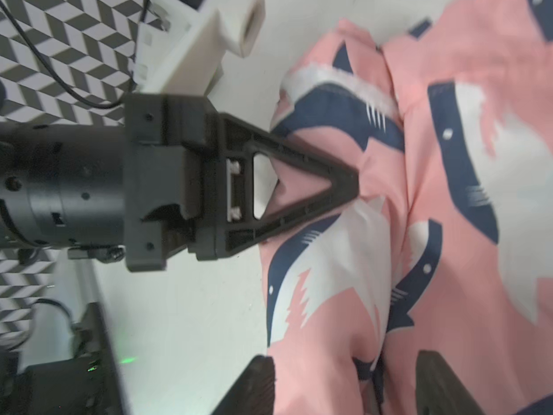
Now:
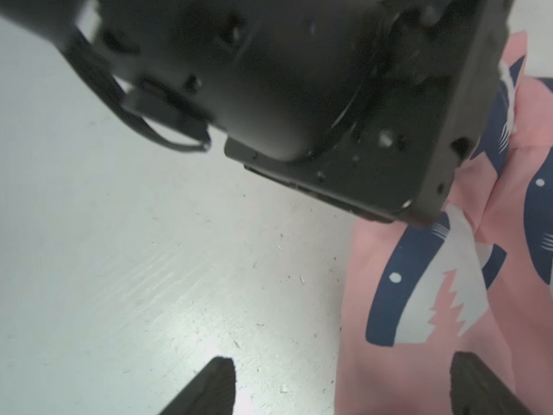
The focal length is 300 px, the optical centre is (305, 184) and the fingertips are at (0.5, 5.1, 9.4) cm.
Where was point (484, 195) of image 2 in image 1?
[398, 176]
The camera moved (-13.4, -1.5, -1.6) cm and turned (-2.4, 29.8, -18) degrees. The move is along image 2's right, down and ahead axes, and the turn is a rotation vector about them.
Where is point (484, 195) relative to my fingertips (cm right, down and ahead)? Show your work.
Match in image 1: (398, 176)
Lens distortion: small
With the camera's turn undone = (398, 176) rotated by (2.4, -29.8, 18) degrees = (241, 168)
Shift in x = 241 - 484 = -243 px
Pixels from centre = 241 - 305 = -64 px
Depth = (focal length * move right - pixels from centre * move ahead) / shift = (300 * (-13.4) - (-64) * (-1.6)) / (-243) = (-4020 - 102.4) / (-243) = -4122.4 / (-243) = 17.0 cm
Right of the camera = (x - centre x) * depth / focal length = (484 - 305) * 17.0 / 300 = 10.1 cm
Down from the camera = (y - centre y) * depth / focal length = (195 - 184) * 17.0 / 300 = 0.6 cm
From the fingertips = (right, down, depth) - fingertips = (10.1, 0.6, 17.0) - (0.5, 5.1, 9.4) = (9.6, -4.5, 7.6) cm
If I closed now, would that point be between the fingertips? no
